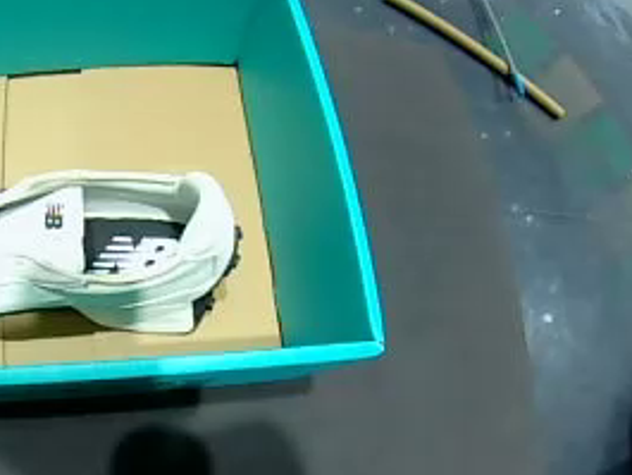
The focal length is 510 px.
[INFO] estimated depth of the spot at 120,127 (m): 0.40
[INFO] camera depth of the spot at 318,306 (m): 0.32
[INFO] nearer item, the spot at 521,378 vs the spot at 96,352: spot at 96,352
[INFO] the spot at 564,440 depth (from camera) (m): 1.50
